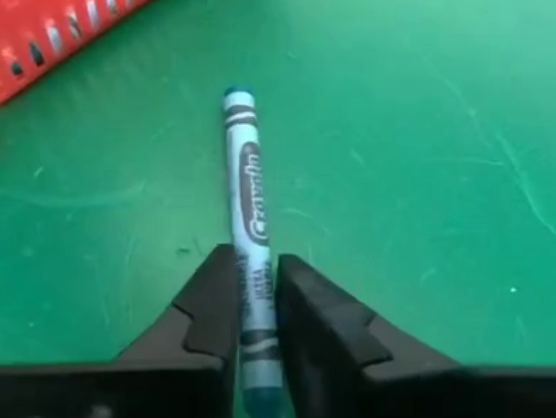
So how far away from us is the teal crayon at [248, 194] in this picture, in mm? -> 109 mm, roughly.
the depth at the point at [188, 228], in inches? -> The depth is 4.2 in.
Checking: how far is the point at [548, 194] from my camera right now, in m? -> The point at [548, 194] sits about 0.116 m away.
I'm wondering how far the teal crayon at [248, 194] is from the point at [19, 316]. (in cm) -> Roughly 5.9 cm.
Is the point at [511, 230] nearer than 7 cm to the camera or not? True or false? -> False.
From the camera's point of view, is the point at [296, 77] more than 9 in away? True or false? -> False.
